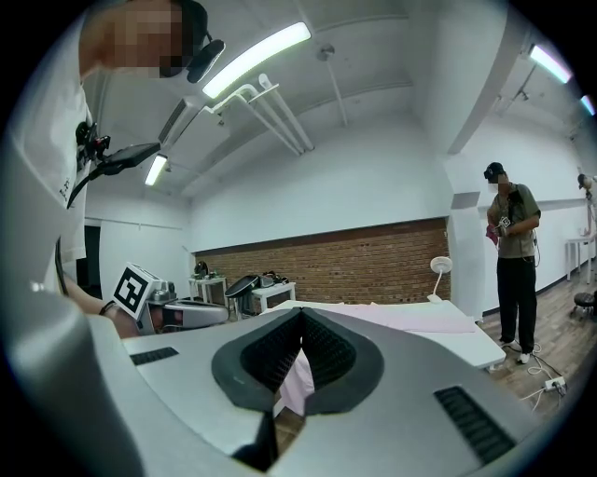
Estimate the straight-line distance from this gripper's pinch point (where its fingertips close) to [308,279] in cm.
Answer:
202.8

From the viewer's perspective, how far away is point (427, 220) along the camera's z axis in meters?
1.425

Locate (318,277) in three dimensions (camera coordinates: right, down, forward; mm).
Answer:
(239, 534, 1994)

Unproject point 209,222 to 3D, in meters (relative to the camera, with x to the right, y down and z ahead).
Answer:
(-2.260, -0.446, 3.066)

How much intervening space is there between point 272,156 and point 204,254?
2.993 metres

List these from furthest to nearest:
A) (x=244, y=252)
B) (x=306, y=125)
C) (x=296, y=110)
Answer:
1. (x=244, y=252)
2. (x=306, y=125)
3. (x=296, y=110)

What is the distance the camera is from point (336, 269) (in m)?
1.896

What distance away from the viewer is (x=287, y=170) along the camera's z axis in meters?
2.174

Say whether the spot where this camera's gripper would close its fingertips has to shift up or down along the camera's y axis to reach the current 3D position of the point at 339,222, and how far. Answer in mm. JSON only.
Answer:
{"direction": "up", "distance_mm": 292}

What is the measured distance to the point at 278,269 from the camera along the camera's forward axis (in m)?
2.292

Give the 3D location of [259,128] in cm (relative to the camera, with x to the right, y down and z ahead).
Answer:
(-68.9, -183.7, 189.0)

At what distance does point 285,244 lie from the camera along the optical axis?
89.05 inches

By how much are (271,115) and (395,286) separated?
2.631m

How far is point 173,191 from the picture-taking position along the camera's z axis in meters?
3.103

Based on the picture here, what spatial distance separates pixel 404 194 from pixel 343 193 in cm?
77.2

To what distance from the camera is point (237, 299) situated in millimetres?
1721

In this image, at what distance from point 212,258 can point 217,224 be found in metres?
0.899

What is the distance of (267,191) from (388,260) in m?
2.143

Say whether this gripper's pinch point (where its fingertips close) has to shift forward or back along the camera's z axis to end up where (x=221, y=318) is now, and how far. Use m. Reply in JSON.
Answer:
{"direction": "forward", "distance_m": 0.094}

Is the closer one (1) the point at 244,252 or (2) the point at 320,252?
(2) the point at 320,252

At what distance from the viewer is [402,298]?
4.911 ft

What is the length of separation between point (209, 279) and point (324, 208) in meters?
2.540

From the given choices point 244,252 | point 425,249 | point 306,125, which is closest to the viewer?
point 425,249

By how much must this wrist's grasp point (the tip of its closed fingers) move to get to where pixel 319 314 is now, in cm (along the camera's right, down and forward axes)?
(2.0, 0.3, -0.7)

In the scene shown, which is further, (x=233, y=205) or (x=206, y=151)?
(x=233, y=205)

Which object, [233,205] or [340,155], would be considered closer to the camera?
[340,155]

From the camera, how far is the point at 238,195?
264.0 cm
